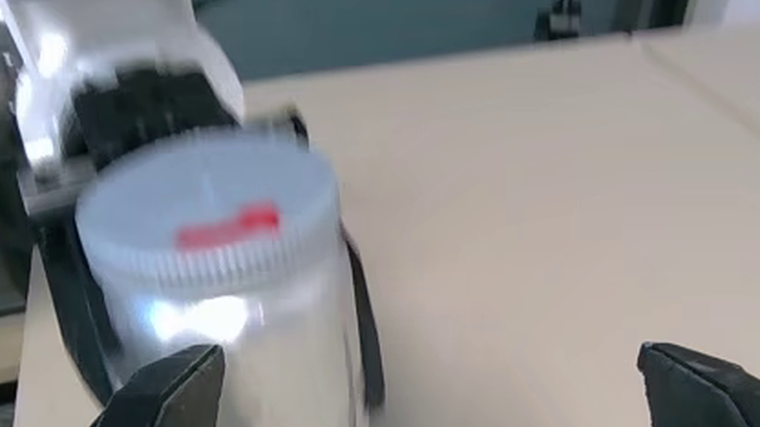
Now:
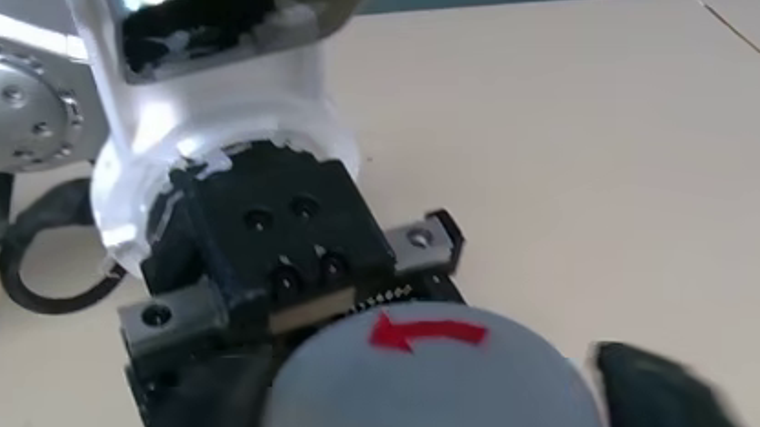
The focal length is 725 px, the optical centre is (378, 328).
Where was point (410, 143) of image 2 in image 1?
[371, 164]
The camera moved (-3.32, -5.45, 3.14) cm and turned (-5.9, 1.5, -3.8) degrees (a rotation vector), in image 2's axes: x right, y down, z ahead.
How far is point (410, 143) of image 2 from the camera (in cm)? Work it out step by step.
In image 1: (371, 164)
Lens distortion: small
Without the rotation = (371, 164) rotated by (5.9, -1.5, 3.8) degrees = (365, 83)
Parallax in y = 83 - 143 = -60 px
Pixels from centre = 83 - 328 = -245 px
Depth = (focal length · move down - pixels from centre · move ahead) / parallax = (725 · (-5.45) - (-245) · 3.14) / (-60) = (-3951.25 - (-769.3)) / (-60) = -3181.95 / (-60) = 53.0 cm
